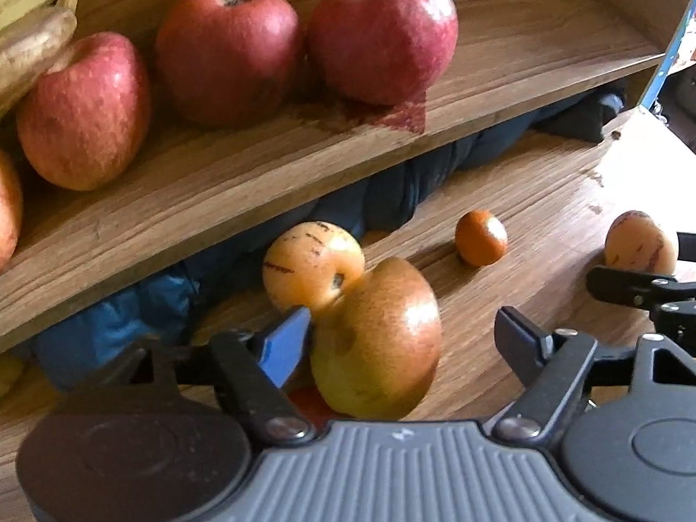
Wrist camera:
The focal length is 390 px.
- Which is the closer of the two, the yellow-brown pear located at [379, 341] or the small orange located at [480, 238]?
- The yellow-brown pear.
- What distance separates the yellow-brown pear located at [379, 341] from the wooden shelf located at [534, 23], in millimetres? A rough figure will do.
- 241 mm.
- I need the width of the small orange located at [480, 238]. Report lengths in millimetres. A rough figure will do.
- 28 mm.
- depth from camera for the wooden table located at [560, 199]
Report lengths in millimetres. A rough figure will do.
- 246 mm.
